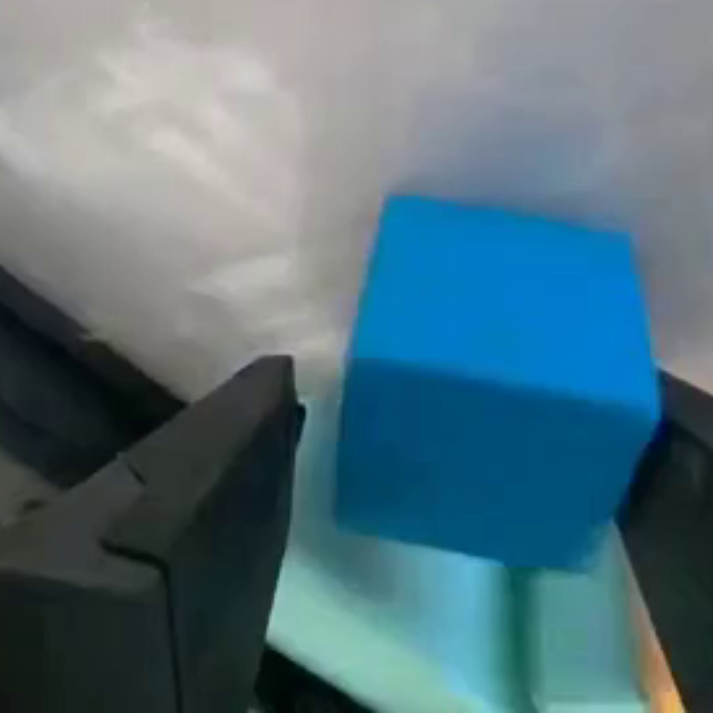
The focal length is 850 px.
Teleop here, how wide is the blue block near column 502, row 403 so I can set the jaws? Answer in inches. Somewhere near 1.2 in.
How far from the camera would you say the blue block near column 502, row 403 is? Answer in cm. Somewhere near 8.3 cm.
